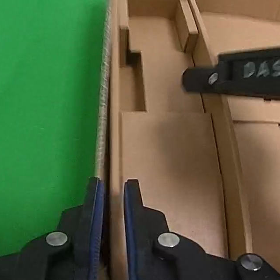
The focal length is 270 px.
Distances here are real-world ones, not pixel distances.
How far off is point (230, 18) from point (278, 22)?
75 mm

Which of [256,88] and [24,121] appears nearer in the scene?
[256,88]

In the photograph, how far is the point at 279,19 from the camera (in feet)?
0.986

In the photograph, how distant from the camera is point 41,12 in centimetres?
31.5

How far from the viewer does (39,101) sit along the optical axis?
0.821 feet

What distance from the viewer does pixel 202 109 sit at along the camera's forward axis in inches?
8.34

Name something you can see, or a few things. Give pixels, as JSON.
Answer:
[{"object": "cardboard box", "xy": [107, 92]}]

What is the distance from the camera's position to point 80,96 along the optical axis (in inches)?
10.07

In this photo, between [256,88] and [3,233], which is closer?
[256,88]

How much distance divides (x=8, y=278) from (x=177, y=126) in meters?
0.151

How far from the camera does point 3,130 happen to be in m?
0.233

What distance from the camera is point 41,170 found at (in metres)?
0.219

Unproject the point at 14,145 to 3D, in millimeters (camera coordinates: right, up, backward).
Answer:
(-114, -7, -227)

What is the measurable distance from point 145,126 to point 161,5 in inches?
5.34

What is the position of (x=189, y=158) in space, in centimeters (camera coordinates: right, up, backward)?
(3.3, -1.3, -18.2)

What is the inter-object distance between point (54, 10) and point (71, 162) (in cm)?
21.9

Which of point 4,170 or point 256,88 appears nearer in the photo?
point 256,88

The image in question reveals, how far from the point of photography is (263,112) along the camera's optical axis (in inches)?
9.43
